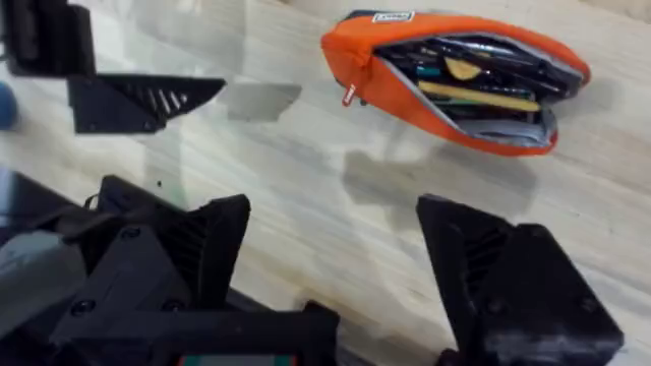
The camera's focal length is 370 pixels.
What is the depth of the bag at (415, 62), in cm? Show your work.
Real size ≈ 21.1 cm
Endpoints: (323, 34), (551, 104)
Size in the image = √((551 − 323)² + (104 − 34)²) = 239 px
Distance from the camera = focal length × real size / size in the image = 370 × 21.1 / 239 = 32.7 cm
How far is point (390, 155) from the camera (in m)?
0.41
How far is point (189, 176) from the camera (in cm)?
48.9
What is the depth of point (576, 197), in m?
0.37
